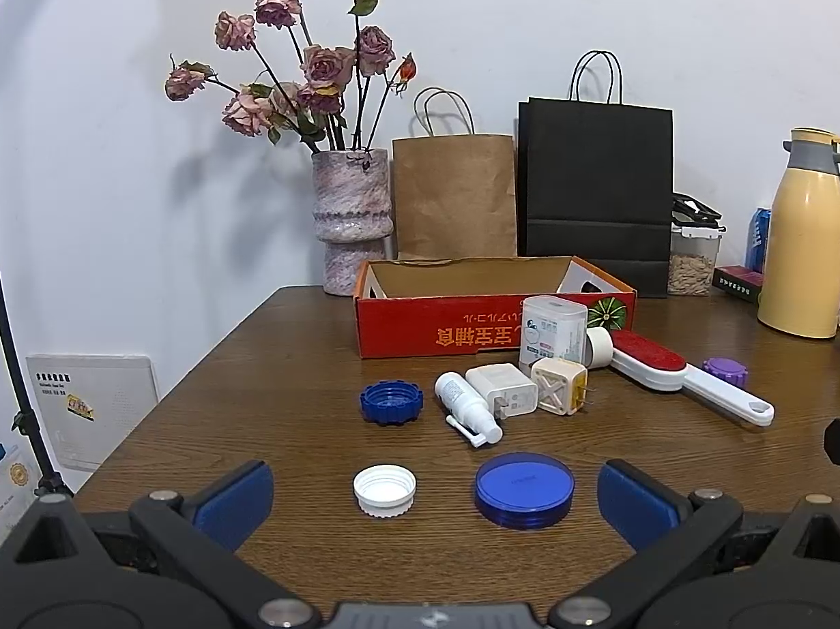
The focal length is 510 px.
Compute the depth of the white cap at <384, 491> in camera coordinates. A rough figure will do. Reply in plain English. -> Along the camera's viewing axis, the white cap at <384, 491> is 0.32 m out.
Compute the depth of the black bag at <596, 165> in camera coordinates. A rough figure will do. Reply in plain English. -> Along the camera's viewing axis, the black bag at <596, 165> is 0.76 m out.
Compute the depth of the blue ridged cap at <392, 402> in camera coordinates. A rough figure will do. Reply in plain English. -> Along the camera's viewing axis, the blue ridged cap at <392, 402> is 0.44 m out.
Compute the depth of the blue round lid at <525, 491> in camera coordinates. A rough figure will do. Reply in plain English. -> Along the camera's viewing axis, the blue round lid at <525, 491> is 0.32 m out.
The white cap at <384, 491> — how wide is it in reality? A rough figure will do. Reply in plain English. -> The true width of the white cap at <384, 491> is 0.04 m.
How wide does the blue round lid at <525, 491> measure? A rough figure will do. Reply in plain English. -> A grasp on the blue round lid at <525, 491> requires a jaw opening of about 0.06 m.
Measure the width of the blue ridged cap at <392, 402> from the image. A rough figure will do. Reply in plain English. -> The breadth of the blue ridged cap at <392, 402> is about 0.05 m.
